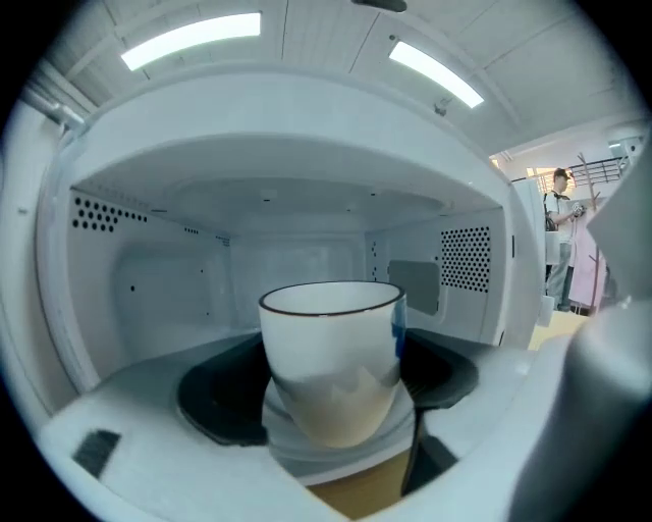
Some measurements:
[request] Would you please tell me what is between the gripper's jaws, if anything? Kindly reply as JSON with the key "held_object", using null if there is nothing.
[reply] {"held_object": "white cup with a dark rim"}
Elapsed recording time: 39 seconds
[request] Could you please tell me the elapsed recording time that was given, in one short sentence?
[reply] The elapsed recording time is 39 seconds.
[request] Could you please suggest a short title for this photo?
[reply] White cup at an open microwave
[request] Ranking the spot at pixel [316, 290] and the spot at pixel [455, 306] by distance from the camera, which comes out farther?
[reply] The spot at pixel [455, 306]
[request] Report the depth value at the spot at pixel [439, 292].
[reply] Roughly 0.167 m
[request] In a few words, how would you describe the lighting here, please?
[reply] Bright, from overhead ceiling lights
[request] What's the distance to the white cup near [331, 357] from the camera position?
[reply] Roughly 0.053 m
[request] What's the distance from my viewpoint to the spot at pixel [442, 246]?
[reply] Roughly 0.158 m
